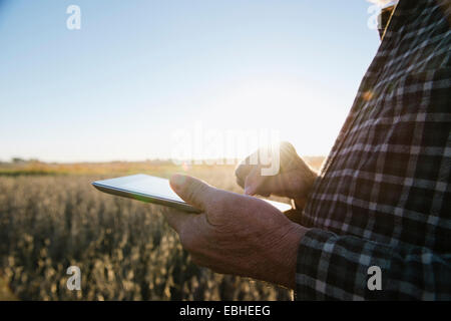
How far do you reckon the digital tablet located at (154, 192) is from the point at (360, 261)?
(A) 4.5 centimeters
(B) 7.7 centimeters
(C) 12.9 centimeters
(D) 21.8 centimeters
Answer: (D)
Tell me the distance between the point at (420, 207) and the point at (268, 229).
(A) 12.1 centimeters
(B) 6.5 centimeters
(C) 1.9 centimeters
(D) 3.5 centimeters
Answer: (A)
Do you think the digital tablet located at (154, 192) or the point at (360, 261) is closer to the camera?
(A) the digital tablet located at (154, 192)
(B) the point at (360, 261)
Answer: (B)
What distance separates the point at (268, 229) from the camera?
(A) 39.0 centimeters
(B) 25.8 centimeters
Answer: (B)
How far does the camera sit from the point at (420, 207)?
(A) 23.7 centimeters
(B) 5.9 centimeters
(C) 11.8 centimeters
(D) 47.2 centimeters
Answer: (A)
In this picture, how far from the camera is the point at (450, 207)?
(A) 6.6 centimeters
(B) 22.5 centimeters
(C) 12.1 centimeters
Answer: (B)
